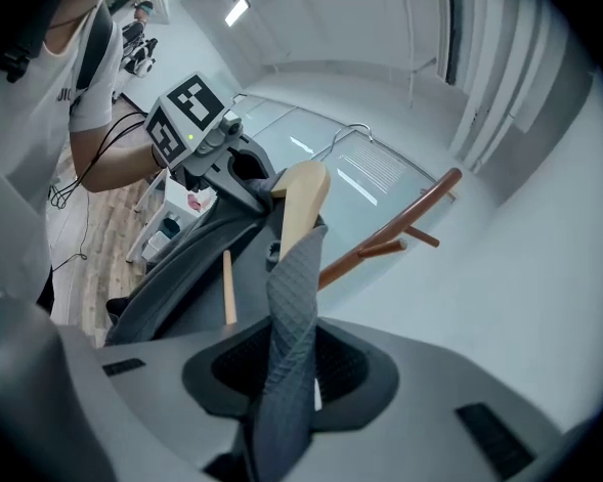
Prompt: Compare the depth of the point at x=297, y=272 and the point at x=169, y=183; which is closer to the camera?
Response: The point at x=297, y=272

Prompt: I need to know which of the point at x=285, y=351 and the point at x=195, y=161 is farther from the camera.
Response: The point at x=195, y=161

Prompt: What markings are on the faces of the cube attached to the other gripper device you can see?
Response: Its faces have black-and-white square patterns, like fiducial markers.

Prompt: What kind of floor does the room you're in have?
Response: The floor visible on the left looks like wood planks.

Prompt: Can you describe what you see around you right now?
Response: Dark grey fabric is in front of me, with a pale wooden piece that looks like part of a hanger. A person in a white top stands on the left near a gripper device carrying a marker cube, and a brown wooden stand with pegs rises on the right. Behind them are a pale glossy surface and a white wall.

